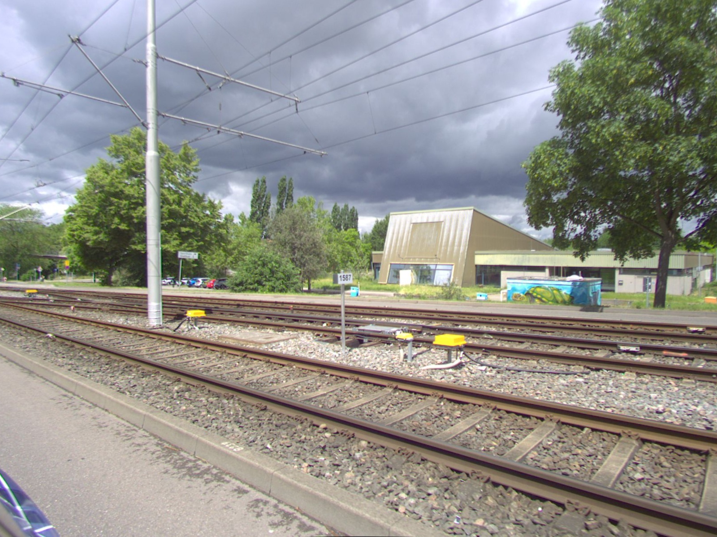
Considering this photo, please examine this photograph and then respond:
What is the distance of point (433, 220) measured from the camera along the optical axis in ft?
196

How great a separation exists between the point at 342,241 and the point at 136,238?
24.2 meters

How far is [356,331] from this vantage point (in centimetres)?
990

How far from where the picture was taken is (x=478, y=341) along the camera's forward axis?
29.1 ft

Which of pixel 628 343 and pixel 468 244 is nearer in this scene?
pixel 628 343

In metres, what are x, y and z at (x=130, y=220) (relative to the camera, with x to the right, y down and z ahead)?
(-20.43, -4.18, 40.23)

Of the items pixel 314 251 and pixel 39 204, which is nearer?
pixel 314 251

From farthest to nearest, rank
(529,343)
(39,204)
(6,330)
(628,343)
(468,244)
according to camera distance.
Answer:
1. (468,244)
2. (39,204)
3. (6,330)
4. (529,343)
5. (628,343)

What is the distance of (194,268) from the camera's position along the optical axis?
45.1 meters

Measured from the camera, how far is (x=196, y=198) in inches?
1831

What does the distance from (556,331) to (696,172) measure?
9339 mm

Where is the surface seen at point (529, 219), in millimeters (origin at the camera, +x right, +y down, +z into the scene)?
(6530, -1814, 16994)

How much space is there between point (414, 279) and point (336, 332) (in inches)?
2013

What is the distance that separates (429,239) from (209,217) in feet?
93.2

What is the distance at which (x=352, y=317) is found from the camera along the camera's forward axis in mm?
13531

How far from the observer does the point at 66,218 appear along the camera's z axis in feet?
159

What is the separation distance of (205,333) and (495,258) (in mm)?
49232

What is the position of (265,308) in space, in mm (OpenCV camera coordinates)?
(-3336, 1398, 16215)

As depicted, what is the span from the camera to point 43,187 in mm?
22030

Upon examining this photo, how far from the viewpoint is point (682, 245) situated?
49.7 feet

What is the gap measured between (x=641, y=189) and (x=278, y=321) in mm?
14798

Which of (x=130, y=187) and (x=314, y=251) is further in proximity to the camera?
(x=130, y=187)

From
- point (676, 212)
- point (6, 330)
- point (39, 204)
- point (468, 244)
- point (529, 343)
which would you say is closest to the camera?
point (529, 343)
